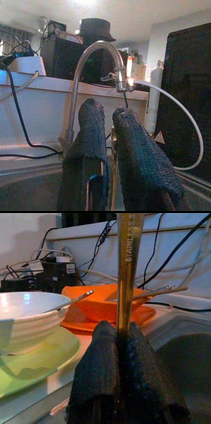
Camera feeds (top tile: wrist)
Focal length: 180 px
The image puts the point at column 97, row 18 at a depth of 27.0 inches.
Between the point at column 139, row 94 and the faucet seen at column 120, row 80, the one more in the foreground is the faucet seen at column 120, row 80.
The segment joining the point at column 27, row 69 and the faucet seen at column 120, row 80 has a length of 9.2 inches.
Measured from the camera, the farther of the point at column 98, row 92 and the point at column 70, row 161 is the point at column 98, row 92.
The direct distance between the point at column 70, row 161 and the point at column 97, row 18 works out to 28.2 inches.
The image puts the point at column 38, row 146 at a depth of 17.6 inches.
